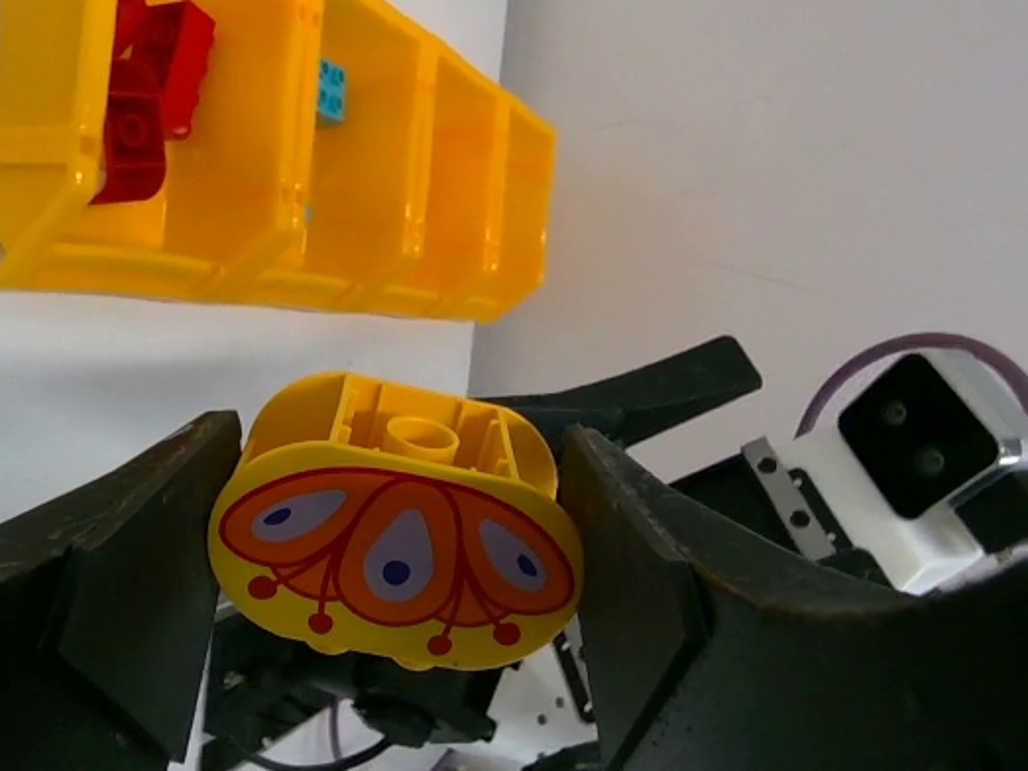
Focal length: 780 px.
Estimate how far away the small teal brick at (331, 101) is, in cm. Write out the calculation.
True size ≈ 3.6 cm
Edge pixels: (331, 61), (331, 124)
Size in pixels = 124 − 61 = 63 px
Depth = focal length × true size ÷ size in pixels = 780 × 3.6 ÷ 63 = 44.6 cm
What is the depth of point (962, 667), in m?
0.043
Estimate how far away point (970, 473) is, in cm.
22.1
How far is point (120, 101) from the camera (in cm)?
32.6
